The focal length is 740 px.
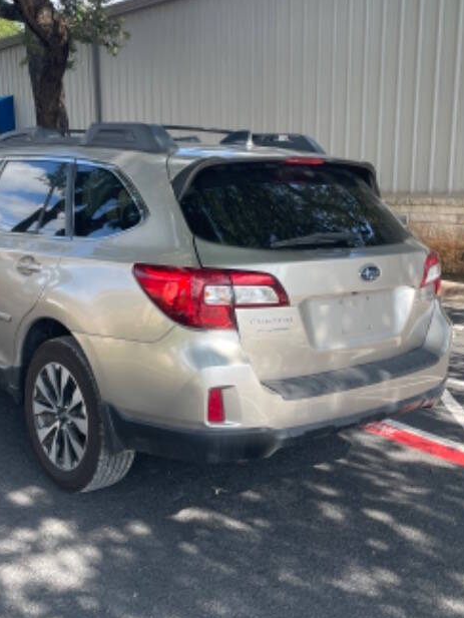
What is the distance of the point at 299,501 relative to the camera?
12.4 feet

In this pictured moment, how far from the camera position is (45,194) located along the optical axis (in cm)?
400

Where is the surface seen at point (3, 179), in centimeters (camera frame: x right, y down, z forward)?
(-138, -78, 438)

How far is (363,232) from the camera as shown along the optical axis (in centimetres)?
368

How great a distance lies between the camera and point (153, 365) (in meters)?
3.13

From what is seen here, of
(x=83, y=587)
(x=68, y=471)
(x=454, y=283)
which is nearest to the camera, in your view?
(x=83, y=587)

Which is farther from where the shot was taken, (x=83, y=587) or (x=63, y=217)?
(x=63, y=217)

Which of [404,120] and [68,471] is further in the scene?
[404,120]

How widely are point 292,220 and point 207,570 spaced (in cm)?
159

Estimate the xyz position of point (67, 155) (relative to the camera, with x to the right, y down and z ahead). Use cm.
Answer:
(-89, -83, 394)

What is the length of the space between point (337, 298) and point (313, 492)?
44.2 inches

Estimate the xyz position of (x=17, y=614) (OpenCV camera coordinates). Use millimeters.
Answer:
(-822, 1172, 2772)

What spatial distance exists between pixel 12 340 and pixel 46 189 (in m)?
0.85

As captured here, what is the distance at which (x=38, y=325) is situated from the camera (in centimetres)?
382

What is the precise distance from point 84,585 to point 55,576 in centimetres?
14

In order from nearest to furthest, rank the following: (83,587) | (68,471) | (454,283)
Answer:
(83,587) → (68,471) → (454,283)

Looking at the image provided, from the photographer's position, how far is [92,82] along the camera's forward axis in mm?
15842

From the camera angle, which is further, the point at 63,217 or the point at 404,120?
the point at 404,120

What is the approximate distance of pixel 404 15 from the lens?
10.8m

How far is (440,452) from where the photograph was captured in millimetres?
4462

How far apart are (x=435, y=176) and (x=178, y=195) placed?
27.0 ft

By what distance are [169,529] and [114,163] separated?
1784 millimetres

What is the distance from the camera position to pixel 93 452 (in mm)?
3520
